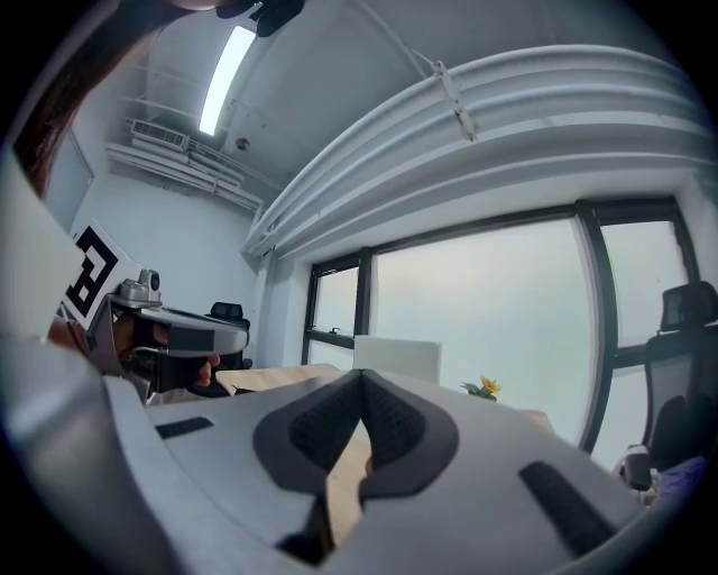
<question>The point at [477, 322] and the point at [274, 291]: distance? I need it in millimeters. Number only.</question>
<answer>2472</answer>
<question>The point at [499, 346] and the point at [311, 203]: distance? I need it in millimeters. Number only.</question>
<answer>1678</answer>
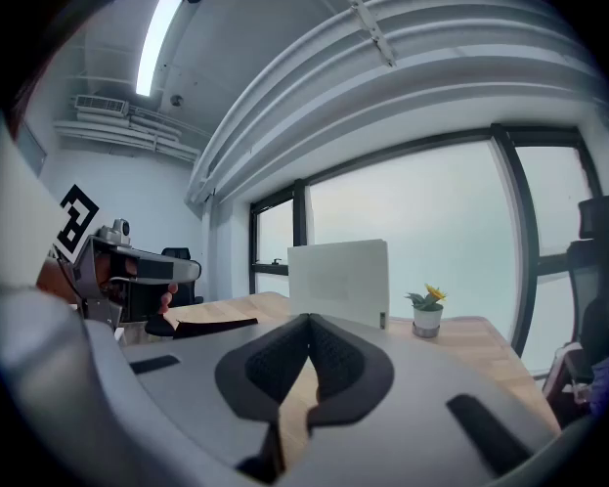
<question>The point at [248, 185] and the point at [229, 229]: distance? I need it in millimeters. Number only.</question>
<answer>672</answer>
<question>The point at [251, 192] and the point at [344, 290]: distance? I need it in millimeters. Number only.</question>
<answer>1679</answer>
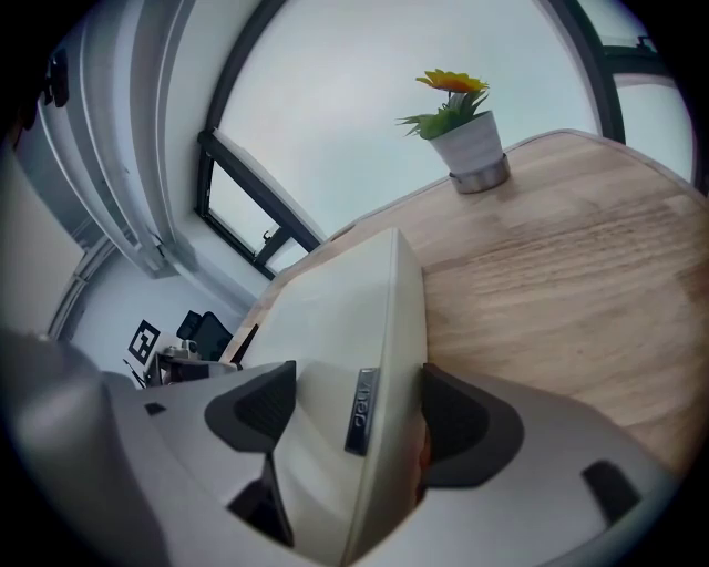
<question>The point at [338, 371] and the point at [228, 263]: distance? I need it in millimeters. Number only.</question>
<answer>1924</answer>
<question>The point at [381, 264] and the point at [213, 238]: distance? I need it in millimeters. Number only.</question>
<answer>2001</answer>
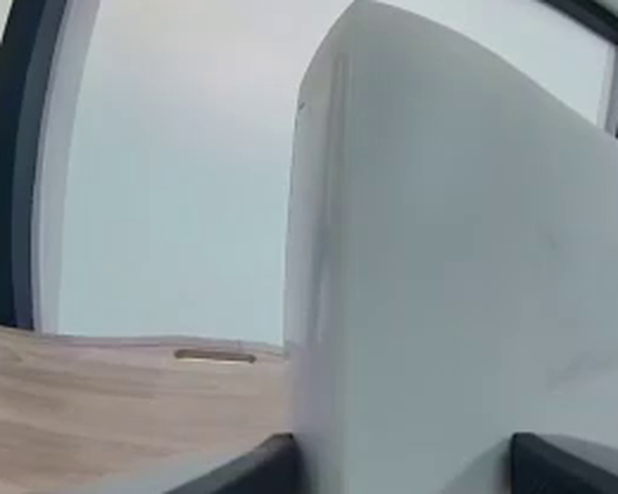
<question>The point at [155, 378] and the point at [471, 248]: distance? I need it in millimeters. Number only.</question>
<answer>485</answer>
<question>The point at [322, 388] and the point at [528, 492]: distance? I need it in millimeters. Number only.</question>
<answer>58</answer>
